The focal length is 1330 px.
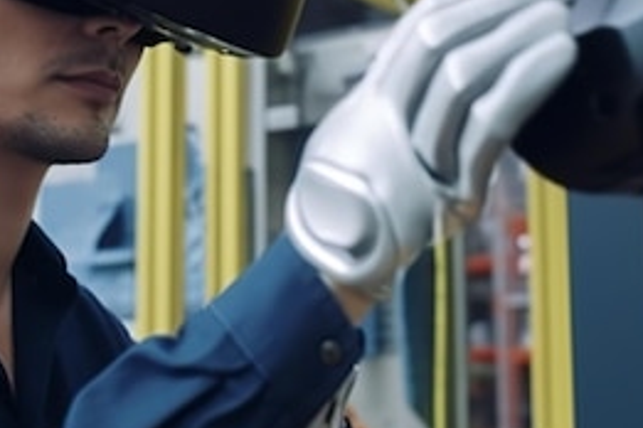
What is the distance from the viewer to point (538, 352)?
278cm

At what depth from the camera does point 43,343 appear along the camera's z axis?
1.16 metres

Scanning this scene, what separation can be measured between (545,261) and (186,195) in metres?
0.94

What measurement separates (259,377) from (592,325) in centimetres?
49

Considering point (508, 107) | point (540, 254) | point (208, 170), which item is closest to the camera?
point (508, 107)

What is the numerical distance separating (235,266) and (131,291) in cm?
68

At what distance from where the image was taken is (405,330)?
321cm

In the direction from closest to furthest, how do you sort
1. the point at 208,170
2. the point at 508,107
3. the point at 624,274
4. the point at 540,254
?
the point at 508,107, the point at 624,274, the point at 208,170, the point at 540,254

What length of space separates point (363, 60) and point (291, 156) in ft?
0.94

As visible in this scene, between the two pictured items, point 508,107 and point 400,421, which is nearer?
point 508,107

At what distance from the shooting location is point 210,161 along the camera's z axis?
2209 millimetres

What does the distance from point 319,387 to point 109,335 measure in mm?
642

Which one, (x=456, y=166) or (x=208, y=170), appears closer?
(x=456, y=166)

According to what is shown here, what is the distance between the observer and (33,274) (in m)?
1.21

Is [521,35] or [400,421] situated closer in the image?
[521,35]

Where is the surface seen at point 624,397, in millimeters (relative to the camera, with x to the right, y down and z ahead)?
(234, 142, 1060)

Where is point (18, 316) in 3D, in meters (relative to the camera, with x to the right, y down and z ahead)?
(-0.27, 0.09, 1.16)

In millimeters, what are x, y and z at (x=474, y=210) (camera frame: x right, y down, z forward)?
(73, -2, 649)

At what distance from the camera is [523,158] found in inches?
27.8

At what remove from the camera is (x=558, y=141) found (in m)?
0.67

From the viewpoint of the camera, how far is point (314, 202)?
0.66 m

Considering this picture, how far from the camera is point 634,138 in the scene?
65cm

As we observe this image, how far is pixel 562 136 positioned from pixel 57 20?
0.40m
